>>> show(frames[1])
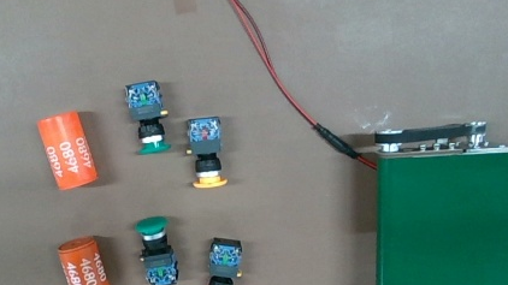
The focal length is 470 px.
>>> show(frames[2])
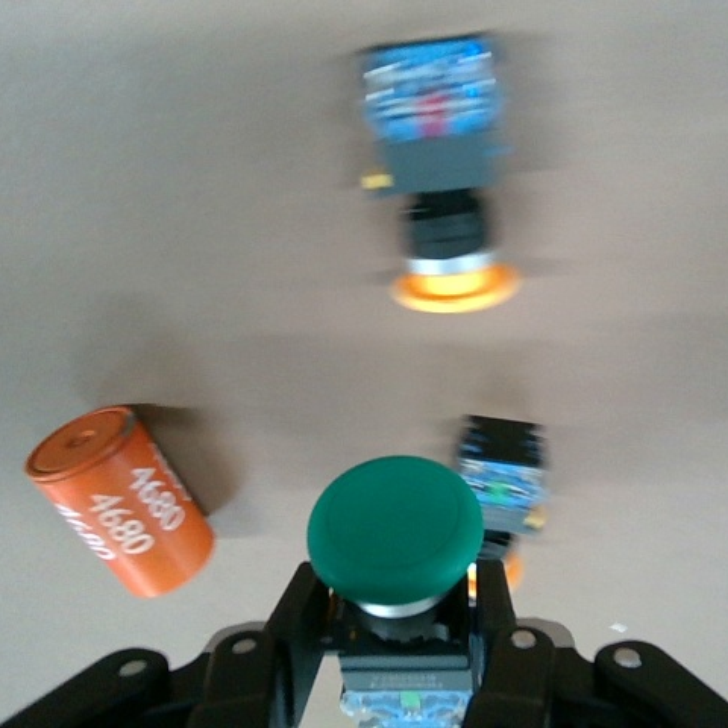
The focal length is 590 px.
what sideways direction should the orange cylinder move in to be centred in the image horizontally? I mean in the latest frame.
right
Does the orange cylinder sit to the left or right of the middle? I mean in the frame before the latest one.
left
